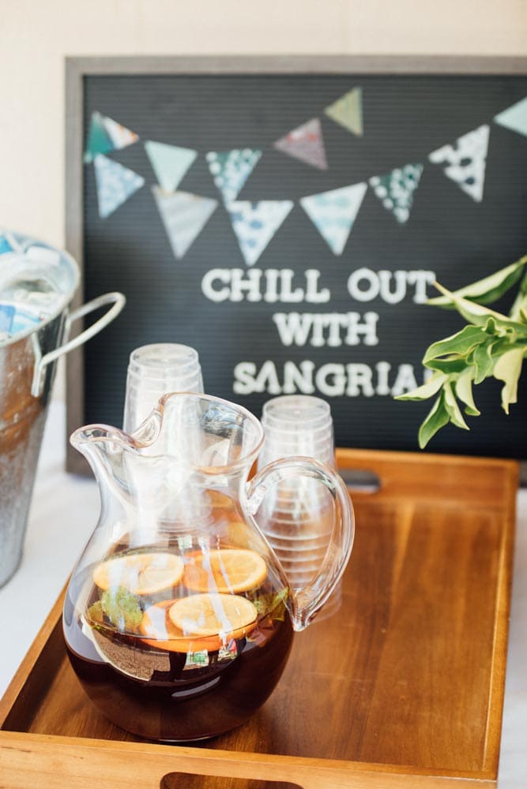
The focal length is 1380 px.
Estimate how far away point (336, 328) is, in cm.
132.0
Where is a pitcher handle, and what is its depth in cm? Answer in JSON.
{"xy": [339, 530], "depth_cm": 93.1}
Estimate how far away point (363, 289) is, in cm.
131.1
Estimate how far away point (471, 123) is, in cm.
127.1
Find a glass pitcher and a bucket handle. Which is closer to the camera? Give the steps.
Glass pitcher: at (189, 573), depth: about 87.3 cm
Bucket handle: at (80, 338), depth: about 109.9 cm
Depths: 87.3 < 109.9
Closer: glass pitcher
